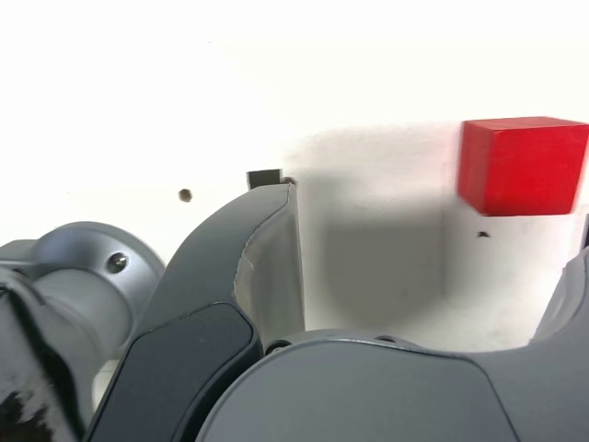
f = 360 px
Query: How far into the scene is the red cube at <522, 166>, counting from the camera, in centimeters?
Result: 15.6 cm
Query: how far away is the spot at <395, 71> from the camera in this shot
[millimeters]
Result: 183 mm
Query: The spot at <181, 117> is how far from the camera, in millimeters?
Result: 202 mm
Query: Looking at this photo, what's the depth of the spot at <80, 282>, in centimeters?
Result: 21.1 cm
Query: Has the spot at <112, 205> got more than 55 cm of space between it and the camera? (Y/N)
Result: N
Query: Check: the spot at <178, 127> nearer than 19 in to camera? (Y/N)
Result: Y
